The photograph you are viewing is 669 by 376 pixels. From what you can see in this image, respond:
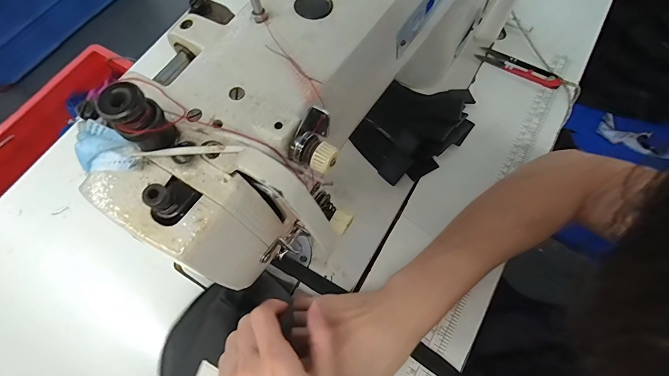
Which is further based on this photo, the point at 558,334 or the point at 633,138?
the point at 633,138

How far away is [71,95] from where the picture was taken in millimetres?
920

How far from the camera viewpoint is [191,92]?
0.550 ft

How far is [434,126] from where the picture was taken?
375 millimetres

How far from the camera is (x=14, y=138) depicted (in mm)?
869

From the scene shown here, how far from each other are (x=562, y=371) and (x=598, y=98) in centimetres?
54.7

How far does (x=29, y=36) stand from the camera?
1516mm

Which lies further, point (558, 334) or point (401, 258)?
point (558, 334)

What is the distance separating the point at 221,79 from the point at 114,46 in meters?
2.01

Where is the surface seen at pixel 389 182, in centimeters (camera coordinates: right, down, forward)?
(6.1, -0.6, 37.6)

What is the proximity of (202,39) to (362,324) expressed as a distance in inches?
9.26

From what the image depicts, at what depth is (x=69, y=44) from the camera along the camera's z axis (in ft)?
5.44

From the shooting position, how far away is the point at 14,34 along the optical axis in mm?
1464

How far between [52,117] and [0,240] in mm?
692

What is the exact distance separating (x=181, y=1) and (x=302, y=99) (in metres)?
2.04

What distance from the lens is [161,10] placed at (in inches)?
70.70

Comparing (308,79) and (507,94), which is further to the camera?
(507,94)

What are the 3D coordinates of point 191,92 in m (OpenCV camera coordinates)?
(-0.071, -0.047, 0.167)

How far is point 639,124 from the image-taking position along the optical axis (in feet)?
2.18

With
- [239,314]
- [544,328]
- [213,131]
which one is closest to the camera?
[213,131]

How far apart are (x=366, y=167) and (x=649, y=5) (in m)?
0.56

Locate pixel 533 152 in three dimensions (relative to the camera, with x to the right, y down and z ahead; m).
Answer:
(0.227, -0.040, 0.388)

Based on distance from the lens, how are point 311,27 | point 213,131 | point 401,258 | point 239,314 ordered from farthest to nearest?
point 401,258 → point 239,314 → point 311,27 → point 213,131
